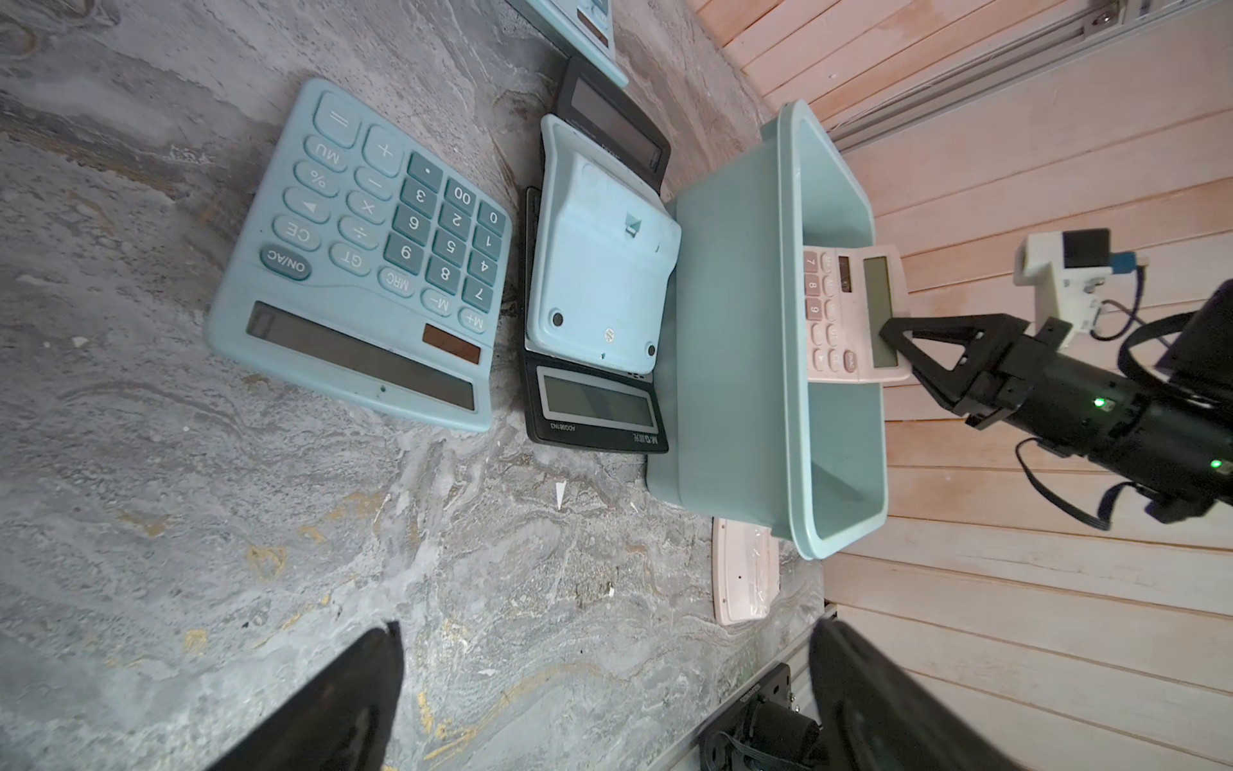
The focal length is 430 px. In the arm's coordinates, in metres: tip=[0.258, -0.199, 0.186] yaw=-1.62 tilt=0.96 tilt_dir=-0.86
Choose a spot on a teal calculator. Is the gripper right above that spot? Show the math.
Teal calculator: at (361, 254)
Spot straight below the gripper: (356, 537)
Gap right in the image ≈ -0.015 m
Gap up in the image ≈ 0.123 m
Image right, in the arm's axes = (cos(yaw), sin(yaw)) = (cos(-1.62), sin(-1.62)) = (-0.049, -0.999)
Image up, in the arm's axes = (-sin(yaw), cos(yaw)) = (0.999, -0.049)
Move = gap right × image right + gap up × image up = -0.015 × (-0.049, -0.999) + 0.123 × (0.999, -0.049) = (0.124, 0.009) m
New position = tip + move = (0.258, -0.199) + (0.124, 0.009) = (0.382, -0.190) m
Distance to move = √(0.124² + 0.009²) = 0.124 m
Lined up (within 0.02 m)? 0.124 ≥ 0.02, so no
